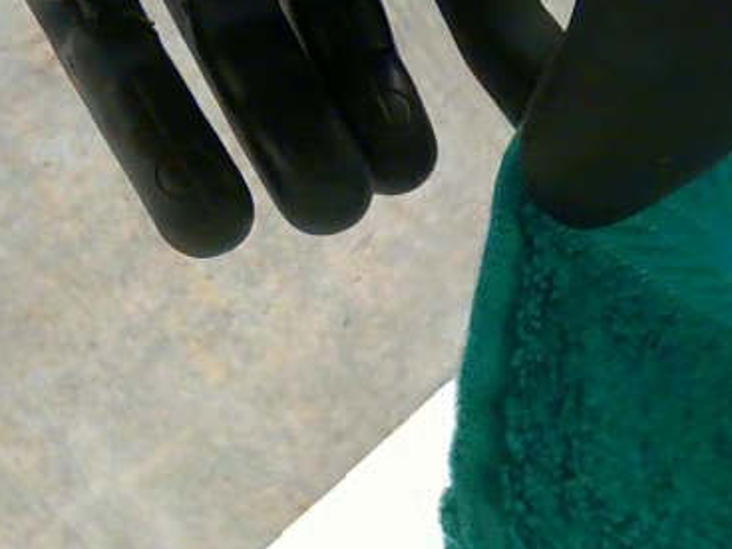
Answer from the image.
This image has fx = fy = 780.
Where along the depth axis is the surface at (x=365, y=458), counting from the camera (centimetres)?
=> Roughly 67.3 centimetres.
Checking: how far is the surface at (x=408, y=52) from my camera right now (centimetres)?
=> It's 65.0 centimetres away.
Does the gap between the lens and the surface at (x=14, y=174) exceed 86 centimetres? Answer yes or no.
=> No
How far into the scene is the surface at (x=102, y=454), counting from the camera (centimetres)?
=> It's 62.6 centimetres away.
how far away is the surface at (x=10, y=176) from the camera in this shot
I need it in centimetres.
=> The depth is 59.0 centimetres.
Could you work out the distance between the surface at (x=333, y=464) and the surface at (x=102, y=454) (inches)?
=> About 7.2 inches.
